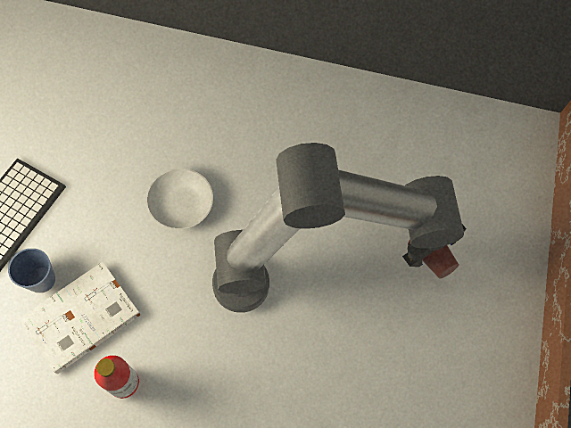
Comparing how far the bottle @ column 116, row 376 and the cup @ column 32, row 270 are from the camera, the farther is the cup.
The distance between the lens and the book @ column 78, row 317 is 136cm.
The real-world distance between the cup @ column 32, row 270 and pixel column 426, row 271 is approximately 84cm.
